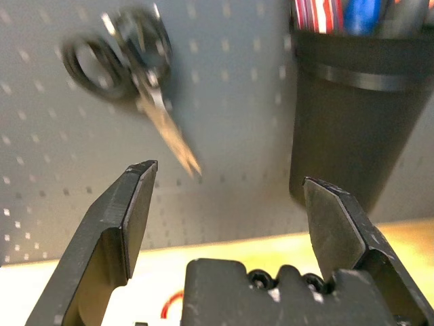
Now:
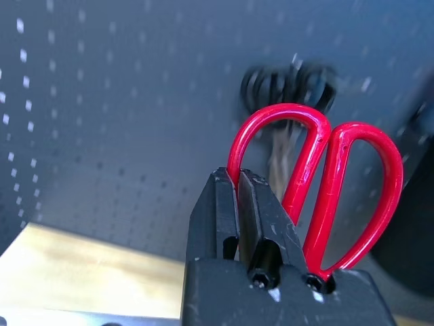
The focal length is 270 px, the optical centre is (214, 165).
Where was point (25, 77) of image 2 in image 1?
out of view
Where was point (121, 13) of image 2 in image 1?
out of view
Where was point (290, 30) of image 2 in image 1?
out of view
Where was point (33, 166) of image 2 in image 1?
out of view
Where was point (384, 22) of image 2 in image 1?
out of view
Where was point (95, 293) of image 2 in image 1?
hidden
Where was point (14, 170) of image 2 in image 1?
out of view
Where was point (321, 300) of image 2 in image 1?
on the gripper
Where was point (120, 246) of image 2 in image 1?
hidden
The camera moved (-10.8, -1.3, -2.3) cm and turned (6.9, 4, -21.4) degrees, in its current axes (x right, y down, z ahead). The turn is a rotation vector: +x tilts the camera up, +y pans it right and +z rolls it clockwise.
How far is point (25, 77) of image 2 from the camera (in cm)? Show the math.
Match in image 1: out of view, so can't triangulate
Depth ≈ 23.8 cm
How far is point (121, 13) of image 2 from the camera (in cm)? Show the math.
Match in image 1: out of view, so can't triangulate
Depth ≈ 20.3 cm
